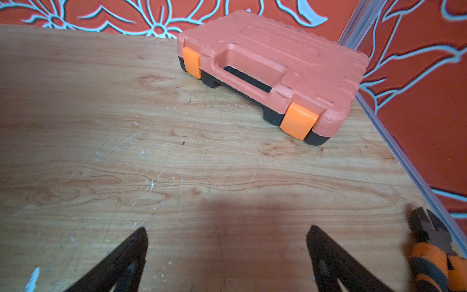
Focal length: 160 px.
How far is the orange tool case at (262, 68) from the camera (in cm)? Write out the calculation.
Actual size ≈ 26.5 cm
Endpoints: (178, 35), (350, 104)
Apparent size = √((350 − 178)² + (104 − 35)²) = 185 px
Distance from the camera = focal length × actual size / apparent size = 160 × 26.5 / 185 = 22.9 cm
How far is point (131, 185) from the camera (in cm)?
17.4
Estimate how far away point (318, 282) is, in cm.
8.8
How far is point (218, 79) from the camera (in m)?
0.248
